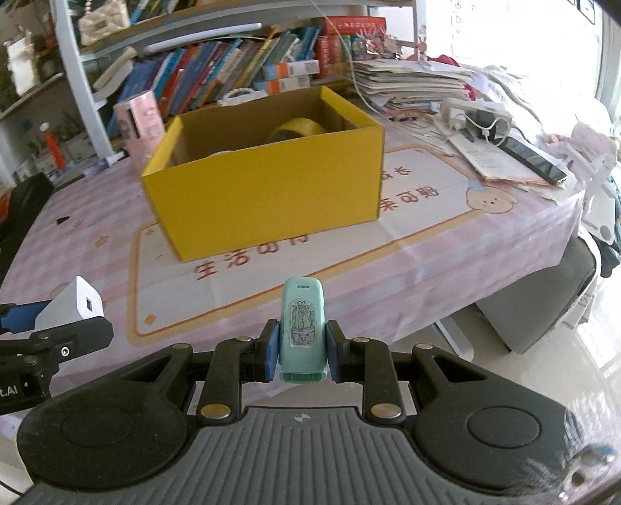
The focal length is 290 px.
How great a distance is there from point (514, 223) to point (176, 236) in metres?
0.429

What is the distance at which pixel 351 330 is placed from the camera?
0.302 m

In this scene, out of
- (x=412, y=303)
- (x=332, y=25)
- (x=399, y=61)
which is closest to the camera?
(x=412, y=303)

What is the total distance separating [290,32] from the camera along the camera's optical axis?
0.649 m

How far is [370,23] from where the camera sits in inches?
26.07

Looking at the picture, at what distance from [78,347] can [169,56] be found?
0.761 meters

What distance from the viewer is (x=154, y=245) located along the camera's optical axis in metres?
0.351

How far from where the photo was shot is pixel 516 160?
0.414m

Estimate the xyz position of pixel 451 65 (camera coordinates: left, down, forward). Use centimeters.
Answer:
(-39.5, -50.2, 55.7)

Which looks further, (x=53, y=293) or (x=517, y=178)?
(x=517, y=178)

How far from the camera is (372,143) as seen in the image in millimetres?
264

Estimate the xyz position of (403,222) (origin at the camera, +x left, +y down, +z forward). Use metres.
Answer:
(-0.125, -0.044, 0.334)

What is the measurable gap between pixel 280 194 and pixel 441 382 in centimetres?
24.8

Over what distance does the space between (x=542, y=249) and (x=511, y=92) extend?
977 millimetres

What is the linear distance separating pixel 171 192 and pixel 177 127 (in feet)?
0.602

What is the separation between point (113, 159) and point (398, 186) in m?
0.659

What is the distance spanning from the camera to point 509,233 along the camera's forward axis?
0.320m

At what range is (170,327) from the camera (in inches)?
10.28

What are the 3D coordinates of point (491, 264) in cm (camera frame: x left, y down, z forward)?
(-26.9, 0.9, 34.6)

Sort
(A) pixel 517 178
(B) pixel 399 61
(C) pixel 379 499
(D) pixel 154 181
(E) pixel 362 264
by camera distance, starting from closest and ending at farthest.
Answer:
(C) pixel 379 499
(D) pixel 154 181
(E) pixel 362 264
(A) pixel 517 178
(B) pixel 399 61

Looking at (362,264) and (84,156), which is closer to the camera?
(362,264)

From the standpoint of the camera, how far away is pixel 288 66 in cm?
64.6

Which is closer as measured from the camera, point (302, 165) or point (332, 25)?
point (302, 165)
